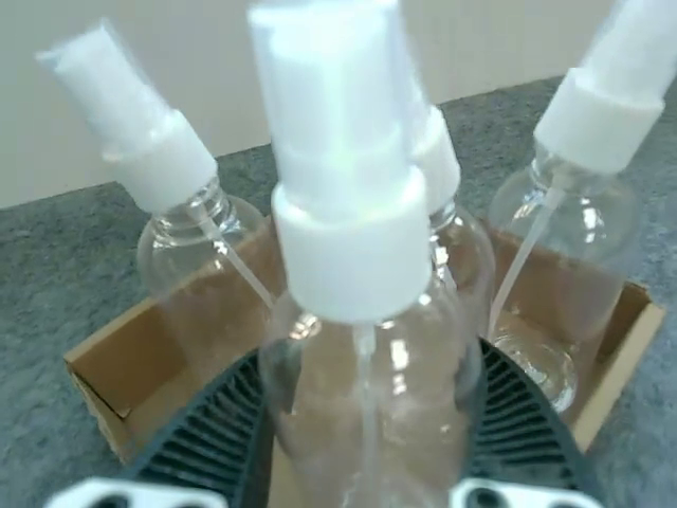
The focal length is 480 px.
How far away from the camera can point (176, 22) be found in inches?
10.90

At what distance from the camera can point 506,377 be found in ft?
0.323

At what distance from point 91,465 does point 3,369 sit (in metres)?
0.080

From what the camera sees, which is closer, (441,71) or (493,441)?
(493,441)

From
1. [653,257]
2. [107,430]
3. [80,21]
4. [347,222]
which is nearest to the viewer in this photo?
[347,222]

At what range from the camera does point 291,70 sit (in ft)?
0.200

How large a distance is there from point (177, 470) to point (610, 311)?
12.8 cm

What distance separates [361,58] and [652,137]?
31.5 centimetres

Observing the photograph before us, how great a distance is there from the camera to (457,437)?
9.1 cm

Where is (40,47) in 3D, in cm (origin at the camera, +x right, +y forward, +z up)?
(-17.5, 26.7, 11.7)

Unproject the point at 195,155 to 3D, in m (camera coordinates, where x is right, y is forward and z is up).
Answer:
(-0.038, 0.115, 0.024)

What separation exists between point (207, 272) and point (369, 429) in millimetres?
66

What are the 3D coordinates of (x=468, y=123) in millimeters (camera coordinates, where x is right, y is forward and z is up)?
(82, 336, 92)

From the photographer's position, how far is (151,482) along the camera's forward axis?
75mm

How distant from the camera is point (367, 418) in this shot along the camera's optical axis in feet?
0.286

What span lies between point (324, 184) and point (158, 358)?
15.7 cm

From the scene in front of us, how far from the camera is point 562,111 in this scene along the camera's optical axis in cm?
11.0

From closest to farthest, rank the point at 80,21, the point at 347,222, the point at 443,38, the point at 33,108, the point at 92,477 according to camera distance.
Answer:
1. the point at 347,222
2. the point at 92,477
3. the point at 80,21
4. the point at 33,108
5. the point at 443,38

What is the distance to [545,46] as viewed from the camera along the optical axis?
351mm

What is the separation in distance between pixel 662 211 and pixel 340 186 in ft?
0.822

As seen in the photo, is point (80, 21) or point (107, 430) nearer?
point (107, 430)

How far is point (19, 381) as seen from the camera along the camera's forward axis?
0.718 ft

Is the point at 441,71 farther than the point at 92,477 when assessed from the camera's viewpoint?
Yes
